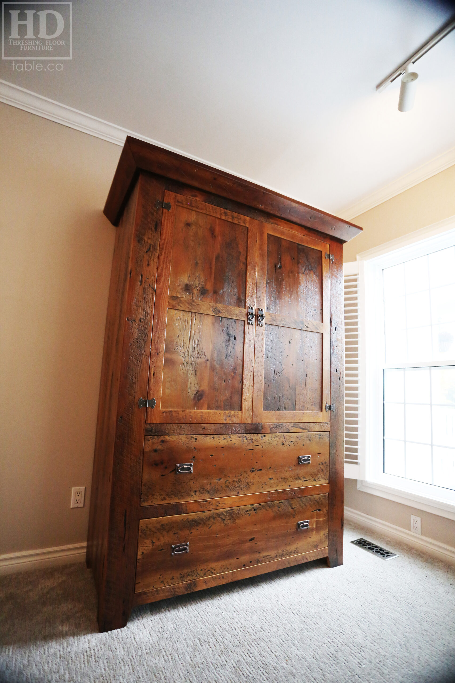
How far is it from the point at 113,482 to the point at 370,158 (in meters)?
2.75

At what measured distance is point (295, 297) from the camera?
6.87ft

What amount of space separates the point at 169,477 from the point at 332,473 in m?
1.08

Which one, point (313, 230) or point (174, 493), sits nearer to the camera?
point (174, 493)

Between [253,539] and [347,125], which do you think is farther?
[347,125]

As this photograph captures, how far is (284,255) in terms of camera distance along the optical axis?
6.82ft

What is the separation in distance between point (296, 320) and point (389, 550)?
5.62ft

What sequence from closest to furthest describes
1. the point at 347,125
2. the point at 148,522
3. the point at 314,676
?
1. the point at 314,676
2. the point at 148,522
3. the point at 347,125

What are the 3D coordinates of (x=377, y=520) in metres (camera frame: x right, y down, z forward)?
(1.18, 1.40, 2.64)

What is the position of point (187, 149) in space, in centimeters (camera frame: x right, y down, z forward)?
(-30, -143, 251)

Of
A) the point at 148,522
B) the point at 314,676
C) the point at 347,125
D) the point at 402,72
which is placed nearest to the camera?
the point at 314,676

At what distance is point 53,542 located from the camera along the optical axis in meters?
1.95

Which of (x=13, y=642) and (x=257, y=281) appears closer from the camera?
(x=13, y=642)

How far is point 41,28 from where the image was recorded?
1724mm

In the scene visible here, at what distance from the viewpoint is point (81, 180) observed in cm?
219

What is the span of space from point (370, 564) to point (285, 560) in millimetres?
635

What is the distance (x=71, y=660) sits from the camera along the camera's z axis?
49.5 inches

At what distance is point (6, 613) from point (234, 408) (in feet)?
4.45

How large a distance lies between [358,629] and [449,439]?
1.43 m

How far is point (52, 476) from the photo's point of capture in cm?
196

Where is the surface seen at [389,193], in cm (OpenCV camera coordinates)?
(135, -124, 281)

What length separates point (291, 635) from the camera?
1.44m

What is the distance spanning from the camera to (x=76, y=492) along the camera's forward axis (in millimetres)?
2016
